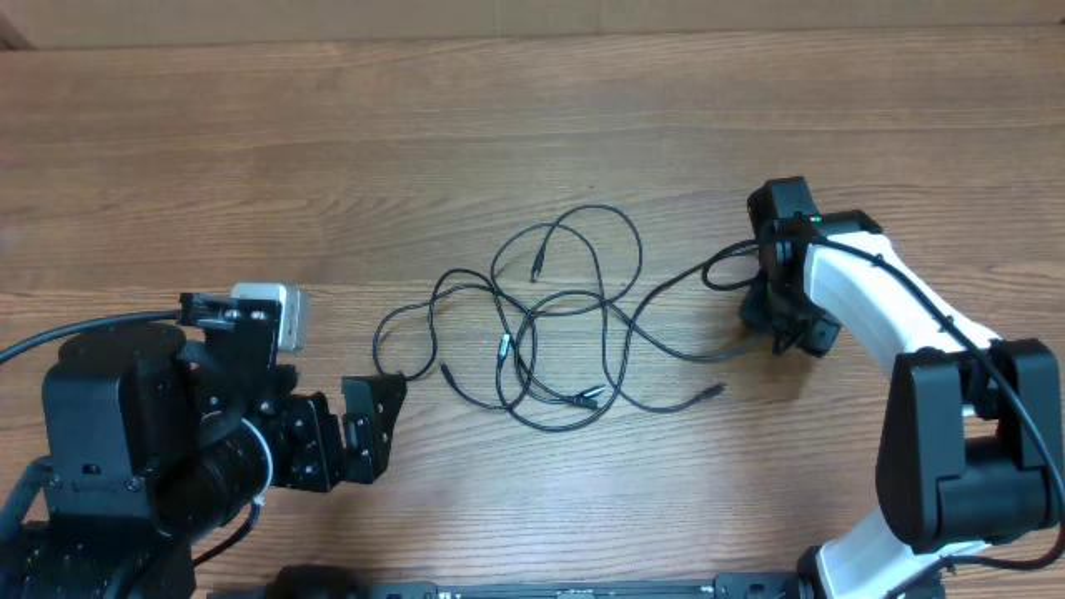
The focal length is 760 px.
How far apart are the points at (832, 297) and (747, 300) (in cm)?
22.6
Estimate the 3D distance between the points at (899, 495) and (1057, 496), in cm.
8.7
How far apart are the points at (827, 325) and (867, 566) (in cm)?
27.9
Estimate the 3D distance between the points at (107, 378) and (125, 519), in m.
0.073
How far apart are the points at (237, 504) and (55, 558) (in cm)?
11.4
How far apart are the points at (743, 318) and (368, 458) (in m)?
0.491
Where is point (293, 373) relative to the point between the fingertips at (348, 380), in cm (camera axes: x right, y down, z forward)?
-4.6, -0.3, 1.5
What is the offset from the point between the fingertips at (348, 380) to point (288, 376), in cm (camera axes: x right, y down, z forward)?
-4.8, -0.1, 1.0
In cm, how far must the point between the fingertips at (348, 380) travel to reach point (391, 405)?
5.6
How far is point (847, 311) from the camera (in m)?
0.588
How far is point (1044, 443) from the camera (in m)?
0.458
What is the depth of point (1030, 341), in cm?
47.2
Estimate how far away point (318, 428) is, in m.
0.457
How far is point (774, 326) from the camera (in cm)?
81.7
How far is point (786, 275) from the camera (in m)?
0.682
